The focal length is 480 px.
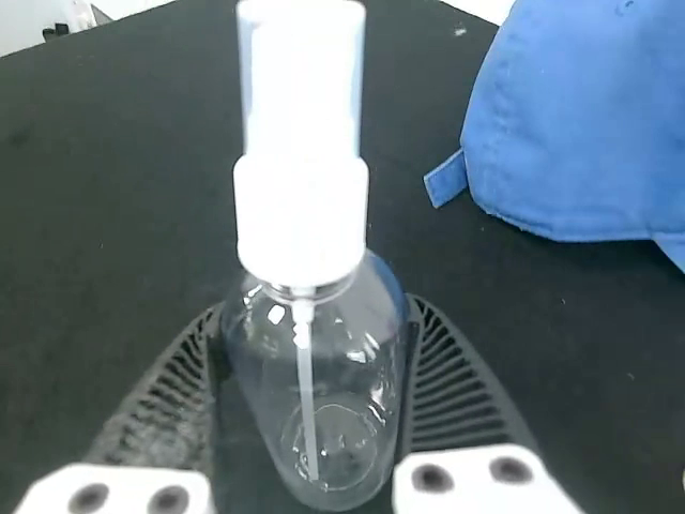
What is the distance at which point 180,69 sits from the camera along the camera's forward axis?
32.5 cm

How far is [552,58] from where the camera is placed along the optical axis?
0.193 meters

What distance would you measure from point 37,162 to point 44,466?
0.546 feet

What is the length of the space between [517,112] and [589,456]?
0.136 metres

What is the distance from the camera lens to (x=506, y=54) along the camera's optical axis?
0.202 m

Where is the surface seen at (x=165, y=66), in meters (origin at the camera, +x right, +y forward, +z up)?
(-0.114, 0.325, 0.124)

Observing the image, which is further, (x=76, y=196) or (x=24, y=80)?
(x=24, y=80)

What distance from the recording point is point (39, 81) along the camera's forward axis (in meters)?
0.311

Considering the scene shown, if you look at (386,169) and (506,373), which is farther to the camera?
(386,169)

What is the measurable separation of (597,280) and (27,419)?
0.231 m

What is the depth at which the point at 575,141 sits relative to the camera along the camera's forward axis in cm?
20.2

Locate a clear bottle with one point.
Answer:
[311, 411]

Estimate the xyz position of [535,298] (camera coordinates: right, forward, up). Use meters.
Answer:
(0.084, 0.206, -0.019)

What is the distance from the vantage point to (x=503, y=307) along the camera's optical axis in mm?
203

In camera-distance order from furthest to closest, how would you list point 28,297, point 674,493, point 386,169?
point 386,169
point 28,297
point 674,493

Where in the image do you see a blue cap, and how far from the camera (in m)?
[583,119], 0.197 m

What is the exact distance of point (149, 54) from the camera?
335mm

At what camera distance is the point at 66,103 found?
0.295 meters

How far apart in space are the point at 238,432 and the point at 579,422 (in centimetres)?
11.9
